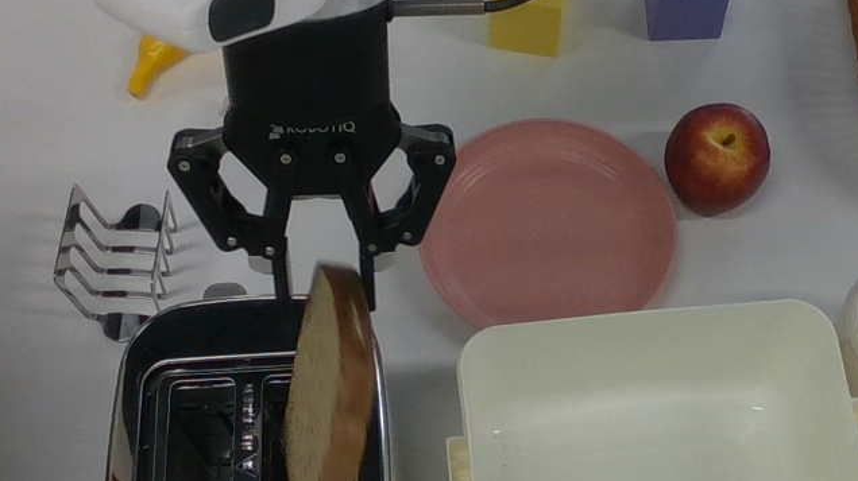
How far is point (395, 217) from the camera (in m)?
0.612
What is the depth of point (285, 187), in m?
0.576
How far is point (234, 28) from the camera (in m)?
0.468
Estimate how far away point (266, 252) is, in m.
0.602
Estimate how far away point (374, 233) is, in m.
0.604
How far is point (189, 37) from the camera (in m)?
0.455
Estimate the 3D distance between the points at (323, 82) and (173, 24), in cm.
8.2
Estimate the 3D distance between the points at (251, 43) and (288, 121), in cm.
3.8
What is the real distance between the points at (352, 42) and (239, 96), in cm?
6.0
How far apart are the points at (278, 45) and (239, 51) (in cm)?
2.2
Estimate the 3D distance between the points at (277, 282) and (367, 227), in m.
0.058
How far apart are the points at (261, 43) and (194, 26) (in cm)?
5.9
